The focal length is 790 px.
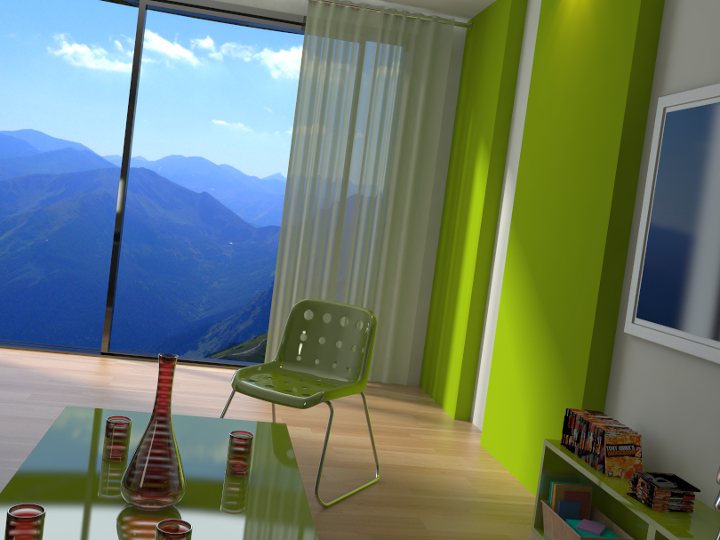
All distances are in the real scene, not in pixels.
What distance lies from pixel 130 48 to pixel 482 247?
26.1ft

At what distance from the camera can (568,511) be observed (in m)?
3.07

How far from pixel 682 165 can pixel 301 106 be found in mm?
3010

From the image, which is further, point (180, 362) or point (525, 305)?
point (180, 362)

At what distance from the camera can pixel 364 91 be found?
5.37 meters

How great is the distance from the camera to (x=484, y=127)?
195 inches

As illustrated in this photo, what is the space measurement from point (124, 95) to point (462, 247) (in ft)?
24.7

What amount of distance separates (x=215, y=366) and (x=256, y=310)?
620cm

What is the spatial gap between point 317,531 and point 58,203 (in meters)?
9.18

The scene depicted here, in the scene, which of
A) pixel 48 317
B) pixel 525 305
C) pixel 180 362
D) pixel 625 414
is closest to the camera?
pixel 625 414

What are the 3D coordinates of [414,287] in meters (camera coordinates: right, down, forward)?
(0.38, 0.12, 5.54)

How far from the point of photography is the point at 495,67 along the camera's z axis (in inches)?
192

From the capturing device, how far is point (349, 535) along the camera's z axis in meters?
2.90

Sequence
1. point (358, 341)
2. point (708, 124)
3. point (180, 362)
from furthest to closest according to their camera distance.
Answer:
point (180, 362)
point (358, 341)
point (708, 124)

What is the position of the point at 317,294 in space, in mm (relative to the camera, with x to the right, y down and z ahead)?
(-293, 166, 5463)

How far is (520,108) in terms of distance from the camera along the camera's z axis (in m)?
4.65

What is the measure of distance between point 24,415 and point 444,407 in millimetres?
2532

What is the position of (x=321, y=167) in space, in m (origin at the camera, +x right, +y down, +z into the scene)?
(-0.27, -0.70, 5.39)

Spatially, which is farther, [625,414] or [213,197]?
[213,197]

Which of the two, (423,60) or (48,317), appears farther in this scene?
(48,317)

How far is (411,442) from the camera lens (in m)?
4.24

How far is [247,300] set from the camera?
11639 millimetres

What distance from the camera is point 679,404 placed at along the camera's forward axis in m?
2.79
